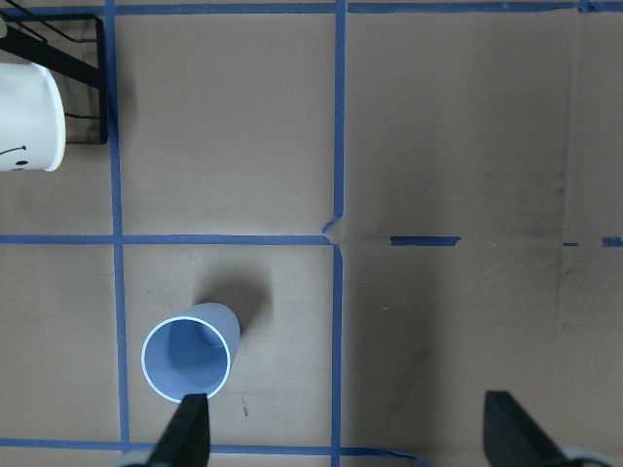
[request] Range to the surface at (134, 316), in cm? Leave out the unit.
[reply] 50.0
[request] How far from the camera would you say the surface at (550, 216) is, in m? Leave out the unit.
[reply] 0.474
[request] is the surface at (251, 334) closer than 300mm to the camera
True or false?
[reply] false
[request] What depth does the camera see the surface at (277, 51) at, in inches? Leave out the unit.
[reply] 18.4
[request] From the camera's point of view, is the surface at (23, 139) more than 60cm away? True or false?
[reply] false
